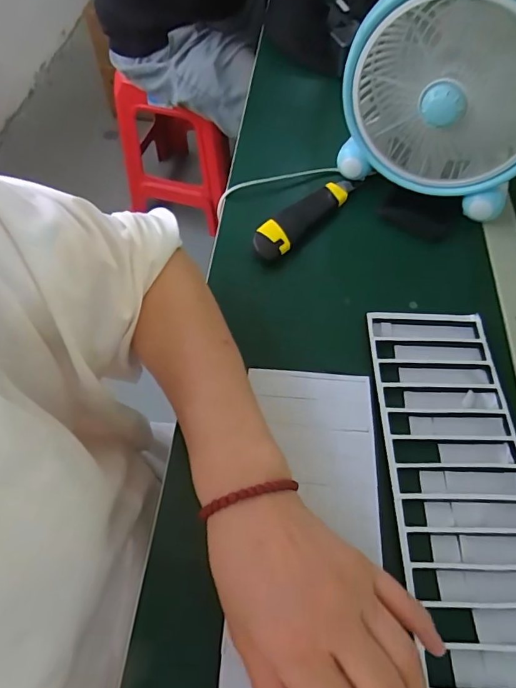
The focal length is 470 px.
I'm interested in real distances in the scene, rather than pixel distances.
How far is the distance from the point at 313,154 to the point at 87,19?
1.120 metres

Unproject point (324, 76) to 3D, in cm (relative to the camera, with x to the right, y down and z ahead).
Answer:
(10.6, -42.3, 70.4)

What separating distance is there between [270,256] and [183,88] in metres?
0.731

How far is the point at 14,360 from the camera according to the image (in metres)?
0.306

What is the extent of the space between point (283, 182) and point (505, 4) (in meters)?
0.275

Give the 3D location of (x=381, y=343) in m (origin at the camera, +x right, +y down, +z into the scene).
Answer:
(0.116, -0.001, 0.433)

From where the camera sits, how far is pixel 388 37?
18.41 inches

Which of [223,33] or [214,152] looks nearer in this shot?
[223,33]

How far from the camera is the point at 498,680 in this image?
31.1 centimetres

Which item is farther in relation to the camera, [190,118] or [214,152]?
[214,152]

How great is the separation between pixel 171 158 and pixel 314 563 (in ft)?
5.707

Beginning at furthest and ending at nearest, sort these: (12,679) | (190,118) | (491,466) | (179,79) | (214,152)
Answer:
(214,152)
(190,118)
(179,79)
(491,466)
(12,679)

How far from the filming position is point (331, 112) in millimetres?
748

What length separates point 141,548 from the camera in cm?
37.4

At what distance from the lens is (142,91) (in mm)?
1159

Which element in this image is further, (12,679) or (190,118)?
(190,118)

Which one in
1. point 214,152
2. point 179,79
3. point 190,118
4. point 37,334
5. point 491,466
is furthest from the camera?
point 214,152

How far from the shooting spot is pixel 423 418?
1.321 feet

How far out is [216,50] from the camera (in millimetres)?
1010

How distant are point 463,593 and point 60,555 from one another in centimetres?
26.6

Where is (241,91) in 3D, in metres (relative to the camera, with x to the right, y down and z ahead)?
(-0.036, -0.561, 1.000)

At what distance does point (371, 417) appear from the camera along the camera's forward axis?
394mm

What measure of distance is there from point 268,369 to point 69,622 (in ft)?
0.743
